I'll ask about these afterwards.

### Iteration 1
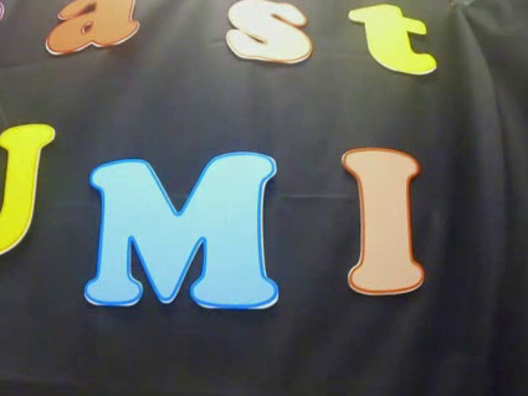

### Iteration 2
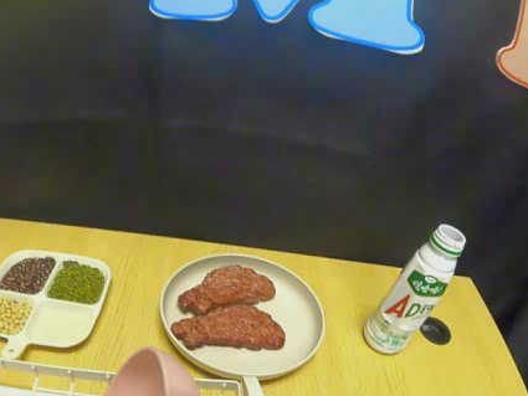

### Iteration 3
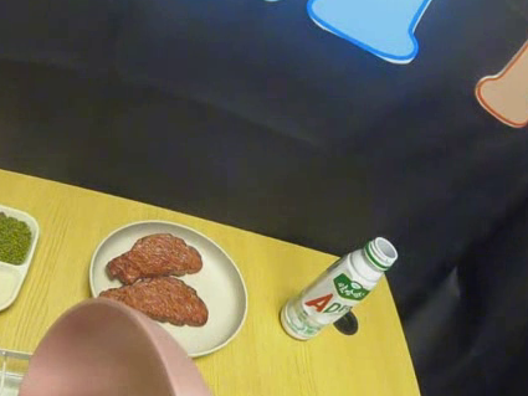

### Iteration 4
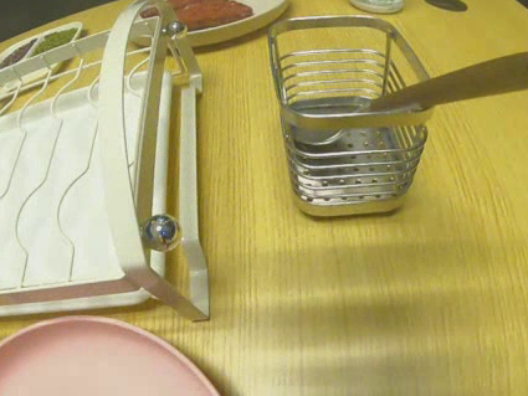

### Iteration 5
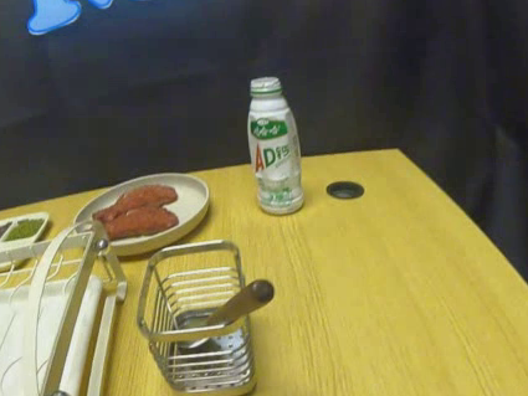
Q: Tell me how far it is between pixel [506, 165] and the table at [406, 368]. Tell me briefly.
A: About 646 mm apart.
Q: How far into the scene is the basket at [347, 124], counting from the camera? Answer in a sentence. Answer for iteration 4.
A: The camera is 173 mm from the basket at [347, 124].
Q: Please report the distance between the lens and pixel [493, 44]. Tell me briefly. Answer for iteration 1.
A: About 822 mm.
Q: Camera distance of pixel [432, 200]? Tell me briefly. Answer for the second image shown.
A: Roughly 627 mm.
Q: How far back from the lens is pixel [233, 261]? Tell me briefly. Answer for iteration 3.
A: 553 mm.
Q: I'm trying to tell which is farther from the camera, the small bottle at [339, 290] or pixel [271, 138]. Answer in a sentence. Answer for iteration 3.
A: Pixel [271, 138] is deeper.
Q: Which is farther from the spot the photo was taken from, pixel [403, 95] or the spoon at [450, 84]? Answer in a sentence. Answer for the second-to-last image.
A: It would be pixel [403, 95].
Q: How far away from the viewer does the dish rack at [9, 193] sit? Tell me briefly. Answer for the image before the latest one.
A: 311 mm, roughly.
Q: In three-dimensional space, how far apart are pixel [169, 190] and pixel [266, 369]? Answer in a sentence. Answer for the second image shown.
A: I'd say 343 mm.
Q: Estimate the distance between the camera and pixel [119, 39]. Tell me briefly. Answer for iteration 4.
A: Maybe 177 mm.
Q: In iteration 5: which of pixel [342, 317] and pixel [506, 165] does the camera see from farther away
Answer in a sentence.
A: Pixel [506, 165] is further.
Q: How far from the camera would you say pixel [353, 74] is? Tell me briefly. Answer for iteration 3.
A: 513 mm or so.
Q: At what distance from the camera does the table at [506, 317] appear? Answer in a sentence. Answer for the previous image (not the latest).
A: It's roughly 189 mm from the lens.
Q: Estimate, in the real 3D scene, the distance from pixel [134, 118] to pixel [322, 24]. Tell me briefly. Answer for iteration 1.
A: Somewhere around 470 mm.
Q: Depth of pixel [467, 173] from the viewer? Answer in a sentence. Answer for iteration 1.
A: Its depth is about 772 mm.
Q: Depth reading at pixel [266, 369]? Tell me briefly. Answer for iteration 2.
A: Roughly 406 mm from the viewpoint.
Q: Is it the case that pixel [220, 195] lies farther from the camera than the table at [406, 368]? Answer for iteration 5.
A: Yes.
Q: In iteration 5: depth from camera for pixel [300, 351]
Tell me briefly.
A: Looks like 310 mm.
